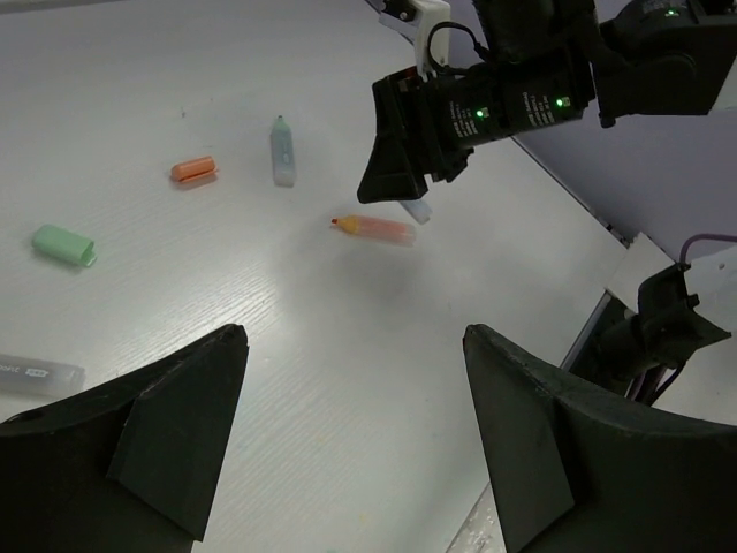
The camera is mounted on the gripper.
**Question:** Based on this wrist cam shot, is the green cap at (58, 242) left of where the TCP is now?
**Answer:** yes

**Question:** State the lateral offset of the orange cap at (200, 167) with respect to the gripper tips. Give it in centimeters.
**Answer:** 16.7 to the left

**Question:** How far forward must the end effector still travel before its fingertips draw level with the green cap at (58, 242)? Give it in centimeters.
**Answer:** 17.5

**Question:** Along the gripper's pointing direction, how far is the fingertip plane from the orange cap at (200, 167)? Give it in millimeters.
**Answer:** 297

